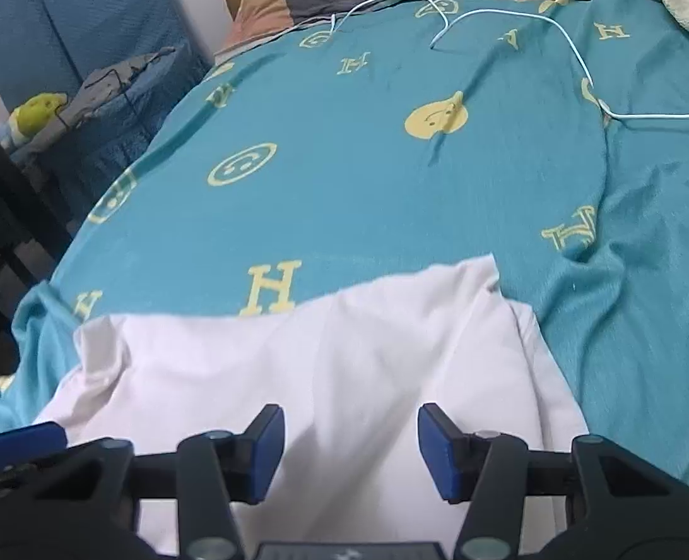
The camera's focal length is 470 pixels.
**Question:** Which object, point column 499, row 487 or point column 47, row 179, has more distance to the camera?
a. point column 47, row 179
b. point column 499, row 487
**Answer:** a

**Question:** What's the z-distance of point column 202, row 521 from the camera?
a. 6 centimeters
b. 3 centimeters
c. 1 centimeter
**Answer:** a

**Question:** Give me the range from the camera to point column 159, row 329.
a. 16 centimeters
b. 5 centimeters
c. 28 centimeters
d. 9 centimeters
**Answer:** c

**Question:** i need the depth for point column 318, row 391
a. 21 centimeters
b. 9 centimeters
c. 32 centimeters
d. 14 centimeters
**Answer:** a

